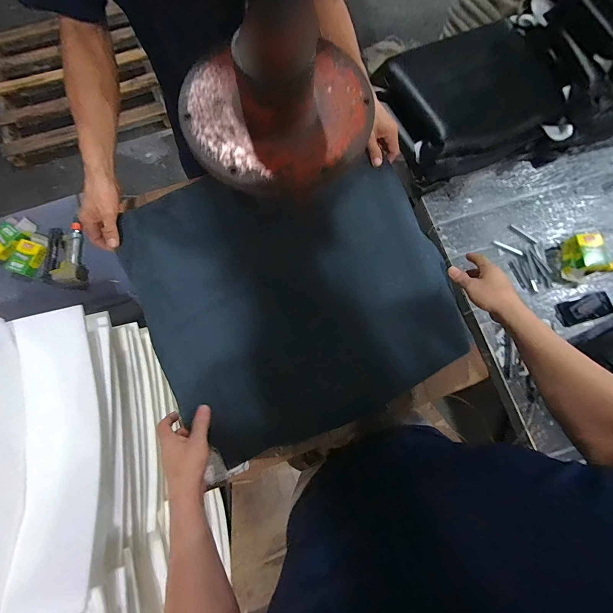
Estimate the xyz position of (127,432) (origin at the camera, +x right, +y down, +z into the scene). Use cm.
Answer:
(-48.5, 34.2, 81.9)

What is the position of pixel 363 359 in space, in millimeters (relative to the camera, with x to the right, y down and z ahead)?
(120, 112, 632)

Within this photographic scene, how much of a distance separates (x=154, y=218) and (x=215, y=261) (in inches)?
6.08

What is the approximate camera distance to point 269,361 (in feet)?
2.108

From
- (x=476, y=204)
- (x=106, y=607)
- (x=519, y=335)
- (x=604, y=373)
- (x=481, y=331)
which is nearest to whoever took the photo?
(x=604, y=373)

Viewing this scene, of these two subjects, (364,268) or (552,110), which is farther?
(552,110)

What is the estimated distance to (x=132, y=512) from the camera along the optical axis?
2.488 ft

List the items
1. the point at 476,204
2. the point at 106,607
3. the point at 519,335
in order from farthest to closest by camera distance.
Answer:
1. the point at 476,204
2. the point at 106,607
3. the point at 519,335

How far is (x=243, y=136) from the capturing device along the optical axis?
22.0cm

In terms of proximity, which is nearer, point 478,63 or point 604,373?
point 604,373

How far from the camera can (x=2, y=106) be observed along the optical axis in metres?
1.871

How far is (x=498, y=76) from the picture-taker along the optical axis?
1.045m

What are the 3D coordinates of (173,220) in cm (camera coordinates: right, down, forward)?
(-27.2, -17.5, 61.8)

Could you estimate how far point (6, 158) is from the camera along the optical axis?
1.846 metres

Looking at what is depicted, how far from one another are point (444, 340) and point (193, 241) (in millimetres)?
535

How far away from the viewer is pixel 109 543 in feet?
2.080

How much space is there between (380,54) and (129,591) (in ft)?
9.915

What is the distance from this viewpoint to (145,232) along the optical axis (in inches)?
24.19

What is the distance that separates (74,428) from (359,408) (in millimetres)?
636

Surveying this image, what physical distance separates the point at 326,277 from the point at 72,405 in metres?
0.649

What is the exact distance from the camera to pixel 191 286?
0.599 m

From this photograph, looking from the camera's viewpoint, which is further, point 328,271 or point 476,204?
point 476,204

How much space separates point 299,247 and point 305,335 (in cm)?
18.8
